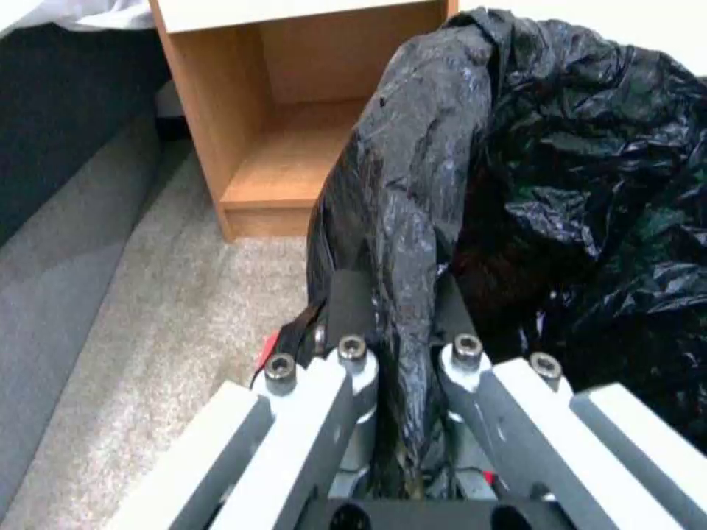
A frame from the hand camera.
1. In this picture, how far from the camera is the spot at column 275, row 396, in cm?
About 8.7 cm
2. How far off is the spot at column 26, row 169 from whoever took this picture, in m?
About 0.404 m
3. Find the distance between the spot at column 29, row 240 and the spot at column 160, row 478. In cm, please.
About 53.8 cm
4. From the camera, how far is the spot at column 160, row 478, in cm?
About 6.5 cm
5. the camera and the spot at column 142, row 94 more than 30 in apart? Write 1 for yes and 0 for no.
0
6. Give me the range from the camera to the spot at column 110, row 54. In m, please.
About 0.502 m
